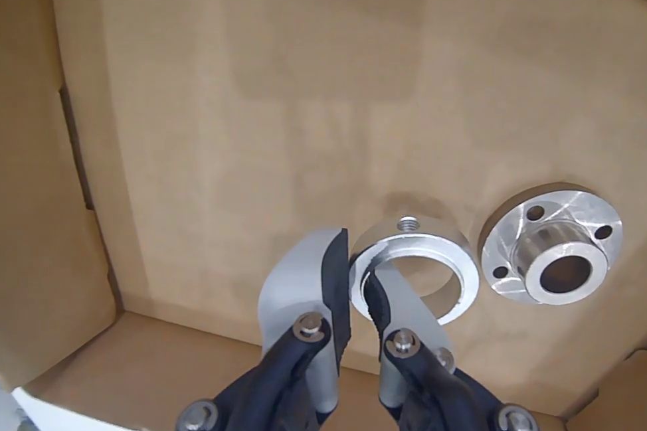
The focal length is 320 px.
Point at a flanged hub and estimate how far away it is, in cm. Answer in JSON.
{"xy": [541, 244], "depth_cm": 11.8}
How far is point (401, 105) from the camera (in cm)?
11.6
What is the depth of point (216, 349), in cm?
18.9
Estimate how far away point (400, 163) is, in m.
0.127
